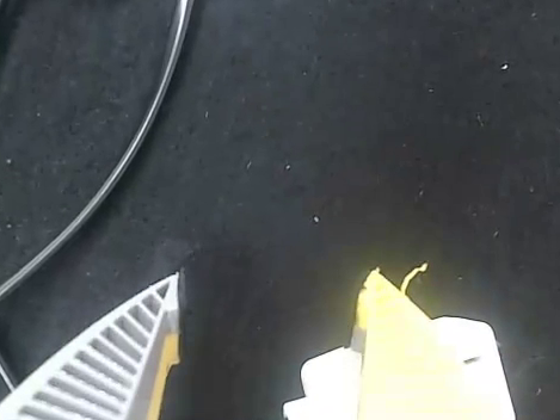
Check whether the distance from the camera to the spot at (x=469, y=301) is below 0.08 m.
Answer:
No
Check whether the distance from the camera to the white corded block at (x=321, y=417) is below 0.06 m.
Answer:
No
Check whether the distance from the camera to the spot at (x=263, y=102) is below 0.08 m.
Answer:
No
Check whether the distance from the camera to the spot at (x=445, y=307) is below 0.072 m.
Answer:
No
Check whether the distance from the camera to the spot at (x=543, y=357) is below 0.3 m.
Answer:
Yes
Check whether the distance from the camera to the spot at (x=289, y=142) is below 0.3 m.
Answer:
Yes
